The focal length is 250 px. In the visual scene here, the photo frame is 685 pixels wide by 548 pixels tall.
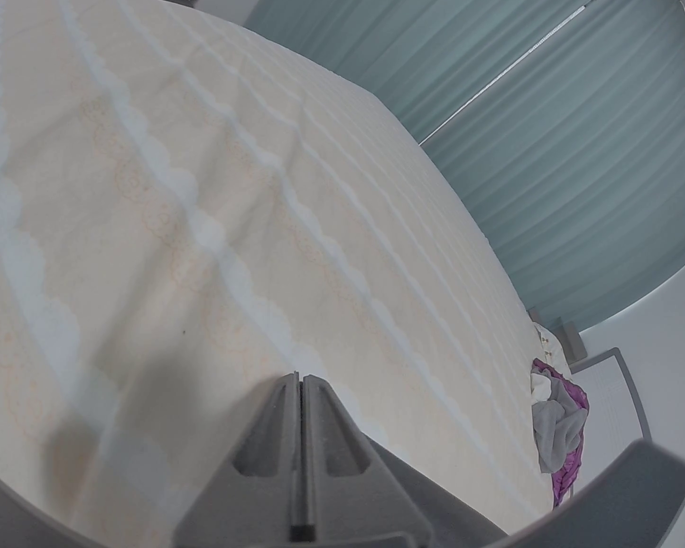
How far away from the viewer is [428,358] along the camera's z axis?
7.97 inches

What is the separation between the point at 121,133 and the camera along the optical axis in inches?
3.24

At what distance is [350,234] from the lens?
19.8 cm

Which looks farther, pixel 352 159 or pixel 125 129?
pixel 352 159

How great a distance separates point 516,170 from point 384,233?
1447mm

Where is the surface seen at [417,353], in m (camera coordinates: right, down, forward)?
(0.060, 0.063, 0.193)

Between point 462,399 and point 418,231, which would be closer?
point 462,399

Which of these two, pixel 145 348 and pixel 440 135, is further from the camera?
pixel 440 135

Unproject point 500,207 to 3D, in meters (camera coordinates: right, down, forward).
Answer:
(0.951, -0.376, 1.329)

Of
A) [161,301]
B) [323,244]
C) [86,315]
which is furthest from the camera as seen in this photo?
[323,244]

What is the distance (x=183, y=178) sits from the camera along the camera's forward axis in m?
0.103

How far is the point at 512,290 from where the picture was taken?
1.018 meters

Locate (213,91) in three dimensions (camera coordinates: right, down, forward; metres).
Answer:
(-0.102, -0.152, 0.153)

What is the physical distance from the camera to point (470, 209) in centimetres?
141.3

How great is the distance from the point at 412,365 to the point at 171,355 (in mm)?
162

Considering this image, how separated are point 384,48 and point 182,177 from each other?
167.7 cm

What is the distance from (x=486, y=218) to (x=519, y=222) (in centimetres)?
20.8

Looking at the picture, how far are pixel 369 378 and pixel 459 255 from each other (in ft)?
1.298

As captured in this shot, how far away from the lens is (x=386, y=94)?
1.264 meters

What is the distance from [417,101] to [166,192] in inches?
61.97

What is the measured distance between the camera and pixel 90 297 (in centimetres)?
5.7

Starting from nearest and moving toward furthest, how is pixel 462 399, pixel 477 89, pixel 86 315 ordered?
pixel 86 315 < pixel 462 399 < pixel 477 89

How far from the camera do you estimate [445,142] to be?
1.281m
